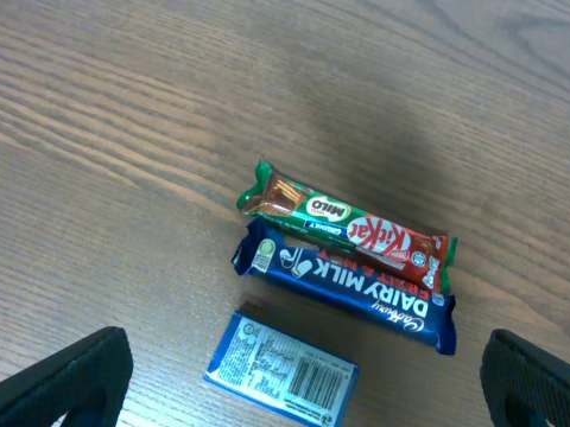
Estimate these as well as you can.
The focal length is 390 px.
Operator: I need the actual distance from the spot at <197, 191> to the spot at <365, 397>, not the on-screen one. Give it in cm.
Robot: Looks like 16.4cm.
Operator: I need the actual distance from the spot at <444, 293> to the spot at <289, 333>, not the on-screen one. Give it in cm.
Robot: Looks like 10.0cm.
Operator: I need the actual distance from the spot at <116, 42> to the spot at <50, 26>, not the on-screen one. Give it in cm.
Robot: Looks like 4.8cm.
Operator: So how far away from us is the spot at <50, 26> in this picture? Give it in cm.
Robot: Estimated at 28.5cm.
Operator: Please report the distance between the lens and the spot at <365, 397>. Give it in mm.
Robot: Approximately 225mm.
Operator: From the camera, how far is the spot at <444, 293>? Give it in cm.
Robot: Somewhere near 23.6cm.
